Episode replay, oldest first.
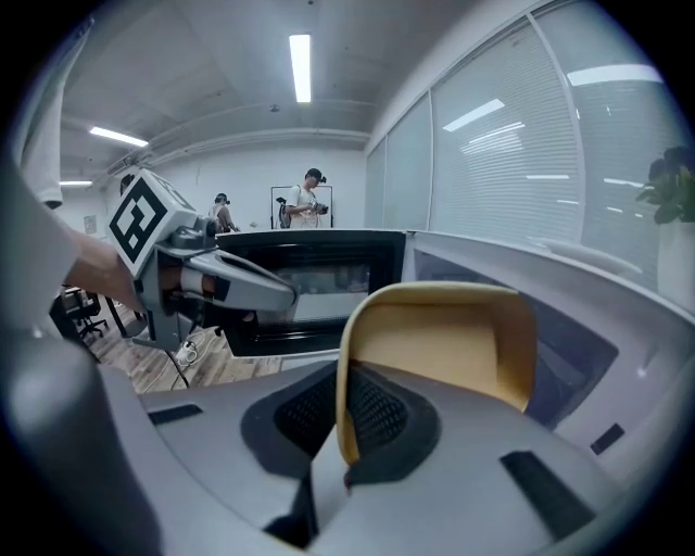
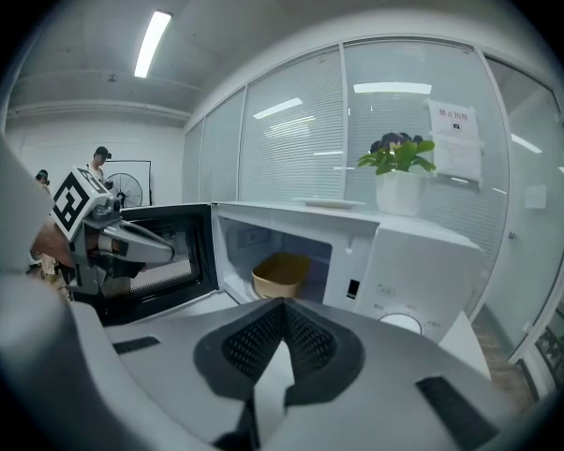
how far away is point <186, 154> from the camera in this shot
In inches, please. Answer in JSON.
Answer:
{"answer_in": 94.5}
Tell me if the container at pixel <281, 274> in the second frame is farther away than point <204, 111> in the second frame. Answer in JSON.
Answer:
{"answer": false}
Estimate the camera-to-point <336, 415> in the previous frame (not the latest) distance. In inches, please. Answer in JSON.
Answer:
{"answer_in": 3.6}
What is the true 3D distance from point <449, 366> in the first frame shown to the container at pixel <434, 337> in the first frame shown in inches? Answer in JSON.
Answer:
{"answer_in": 1.3}
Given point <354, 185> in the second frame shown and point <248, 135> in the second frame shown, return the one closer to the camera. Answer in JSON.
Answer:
{"answer": "point <354, 185> in the second frame shown"}
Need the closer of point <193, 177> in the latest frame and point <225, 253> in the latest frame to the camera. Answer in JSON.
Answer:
{"answer": "point <225, 253> in the latest frame"}
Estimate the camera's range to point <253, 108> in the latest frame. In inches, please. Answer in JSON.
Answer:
{"answer_in": 48.8}
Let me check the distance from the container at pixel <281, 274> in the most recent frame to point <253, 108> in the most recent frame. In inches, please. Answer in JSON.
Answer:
{"answer_in": 65.6}
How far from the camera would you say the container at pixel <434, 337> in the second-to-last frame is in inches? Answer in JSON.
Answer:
{"answer_in": 5.1}
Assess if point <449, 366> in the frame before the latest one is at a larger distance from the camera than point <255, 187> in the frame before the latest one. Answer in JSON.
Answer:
{"answer": false}
